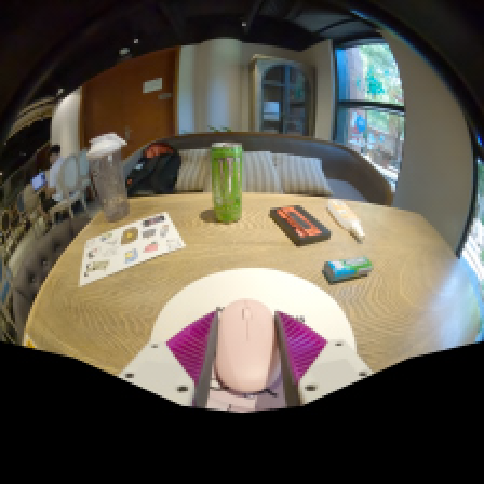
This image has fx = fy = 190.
How wide is the tall green can at 225,156 from the gripper's point of view in inches?
Answer: approximately 2.0 in
What's the range from the camera to the tall green can at 225,156 in inches?
Answer: approximately 11.7 in
